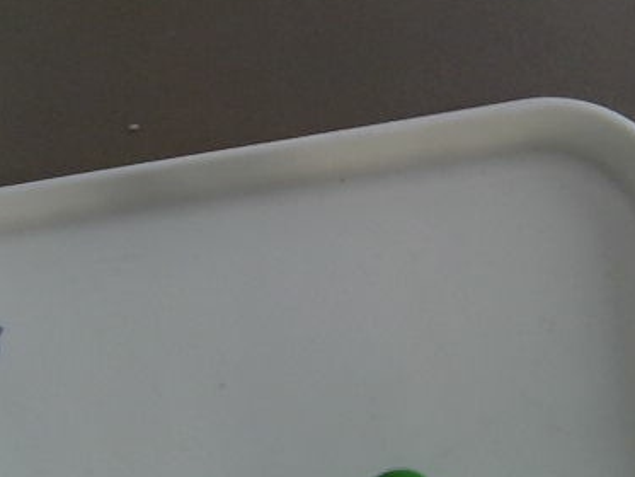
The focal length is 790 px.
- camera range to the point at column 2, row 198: 9.3 inches.
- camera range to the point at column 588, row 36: 8.5 inches.
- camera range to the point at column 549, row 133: 8.1 inches.
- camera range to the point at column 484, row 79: 8.6 inches.
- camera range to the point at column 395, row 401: 8.1 inches.
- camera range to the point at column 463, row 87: 8.6 inches.
